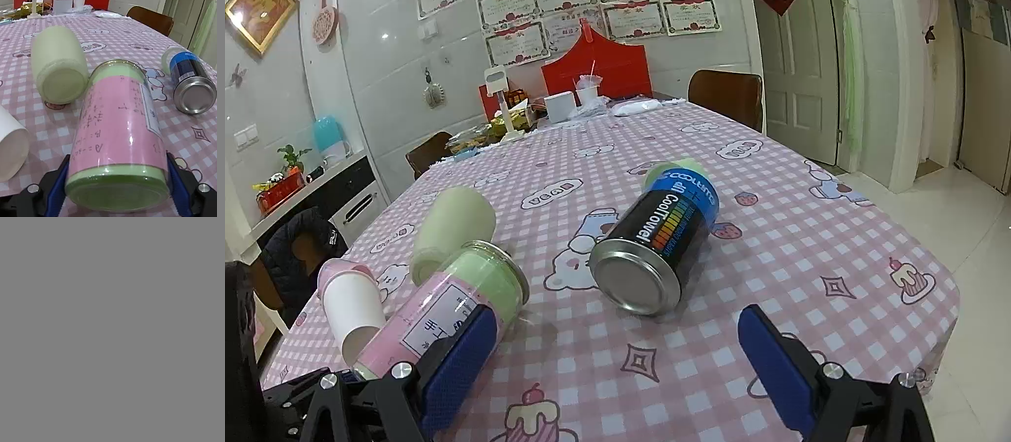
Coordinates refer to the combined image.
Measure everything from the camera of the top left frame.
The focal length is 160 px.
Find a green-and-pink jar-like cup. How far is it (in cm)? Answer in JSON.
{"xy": [116, 139], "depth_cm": 8.5}
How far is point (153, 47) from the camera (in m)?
0.439
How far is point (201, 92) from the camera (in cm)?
19.3
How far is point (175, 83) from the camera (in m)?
0.220
